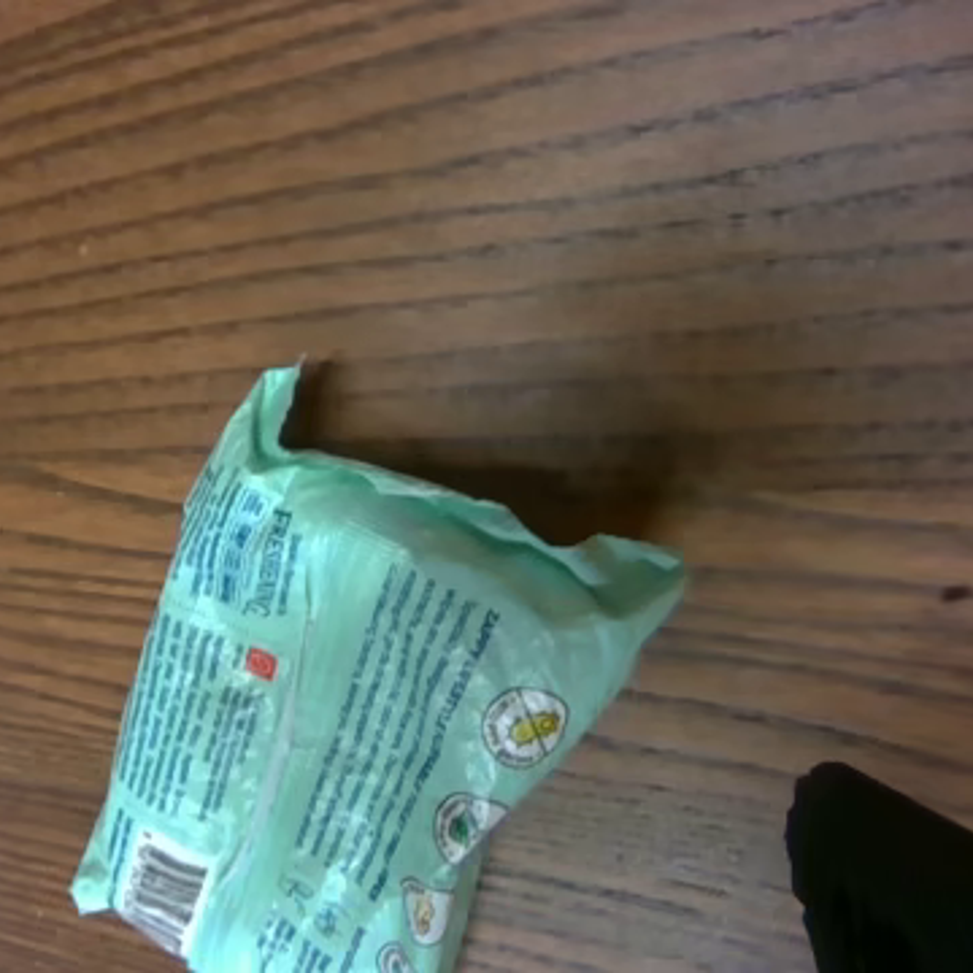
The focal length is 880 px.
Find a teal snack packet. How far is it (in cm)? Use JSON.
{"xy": [390, 652], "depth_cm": 12.3}
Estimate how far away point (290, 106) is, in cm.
15.2
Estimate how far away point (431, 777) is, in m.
0.125
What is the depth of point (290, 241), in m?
0.156
